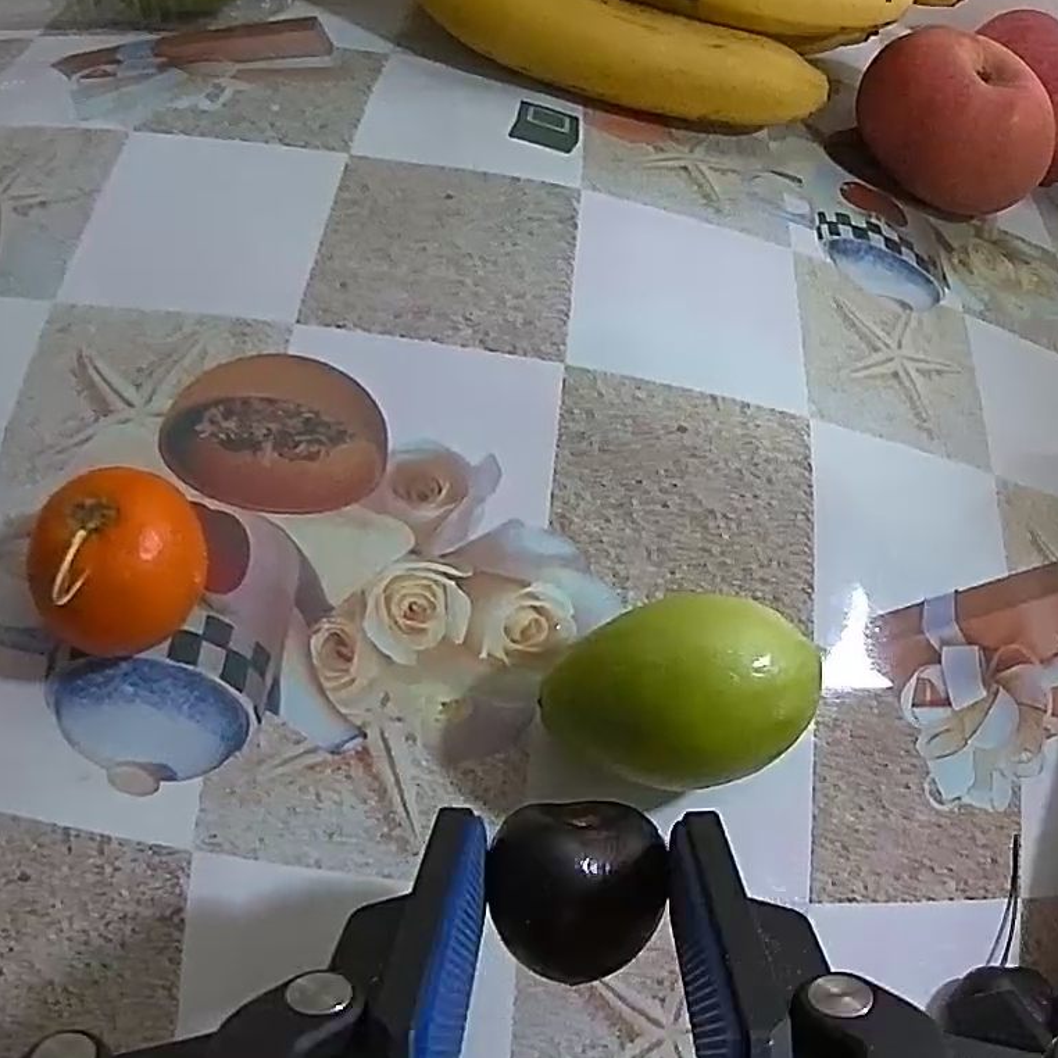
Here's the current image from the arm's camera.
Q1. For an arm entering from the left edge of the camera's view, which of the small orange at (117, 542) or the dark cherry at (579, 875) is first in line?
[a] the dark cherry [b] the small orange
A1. b

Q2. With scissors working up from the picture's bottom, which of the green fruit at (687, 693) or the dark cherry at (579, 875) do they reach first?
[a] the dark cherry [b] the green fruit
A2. a

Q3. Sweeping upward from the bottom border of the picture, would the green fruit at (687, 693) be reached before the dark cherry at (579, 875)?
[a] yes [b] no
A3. b

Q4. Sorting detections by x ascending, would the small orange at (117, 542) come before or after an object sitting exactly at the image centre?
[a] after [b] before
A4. b

